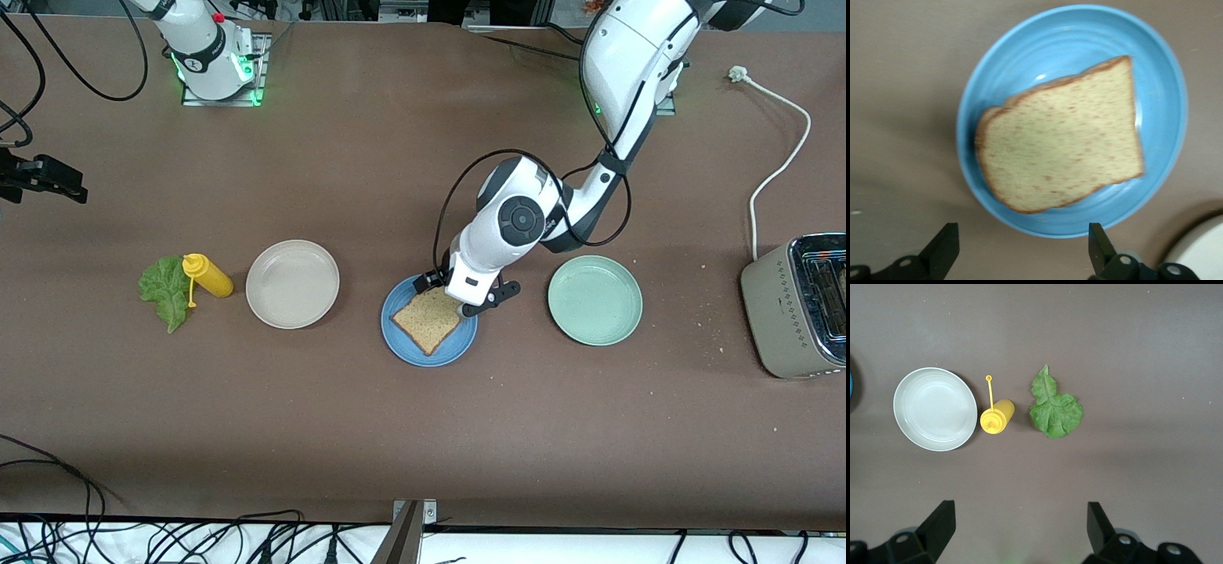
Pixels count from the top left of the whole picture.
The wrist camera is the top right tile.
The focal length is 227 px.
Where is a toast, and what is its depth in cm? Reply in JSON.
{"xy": [1065, 136], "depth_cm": 18.2}
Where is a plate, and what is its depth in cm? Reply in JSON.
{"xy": [986, 81], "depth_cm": 17.0}
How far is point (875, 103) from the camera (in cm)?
17.0
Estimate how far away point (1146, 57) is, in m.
0.194
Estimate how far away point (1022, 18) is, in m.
0.174
